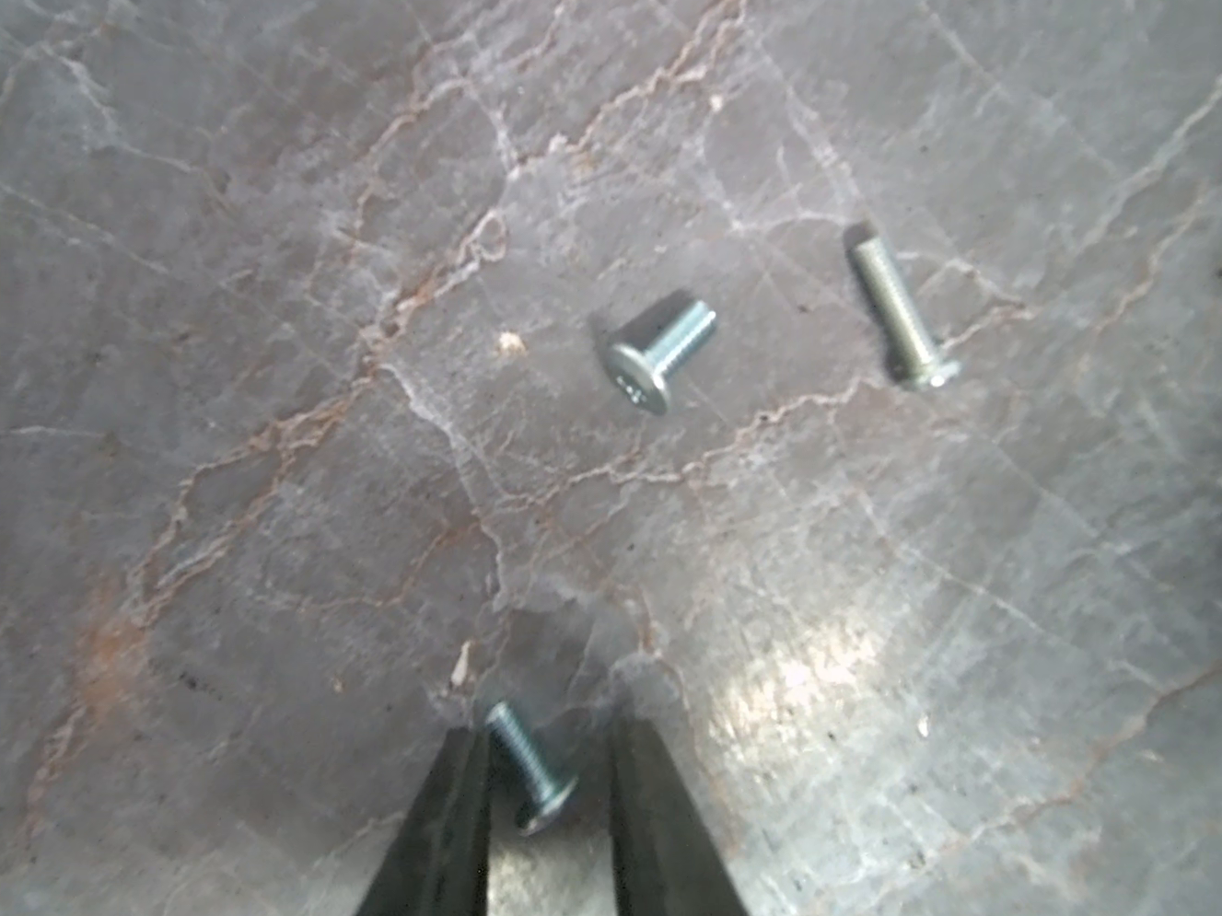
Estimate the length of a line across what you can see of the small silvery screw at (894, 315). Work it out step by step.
Actual size ≈ 2.2 cm
Opposite edges: (852, 248), (938, 386)
Apparent size = √((938 − 852)² + (386 − 248)²) = 163 px
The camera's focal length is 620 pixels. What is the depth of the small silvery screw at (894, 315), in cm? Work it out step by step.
Depth = focal length × actual size ÷ apparent size = 620 × 2.2 ÷ 163 = 8.4 cm
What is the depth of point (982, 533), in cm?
9.5
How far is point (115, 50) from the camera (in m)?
0.091
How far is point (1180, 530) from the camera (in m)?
0.095
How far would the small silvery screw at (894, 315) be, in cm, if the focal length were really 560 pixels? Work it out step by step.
Depth = focal length × actual size ÷ apparent size = 560 × 2.2 ÷ 163 = 7.6 cm
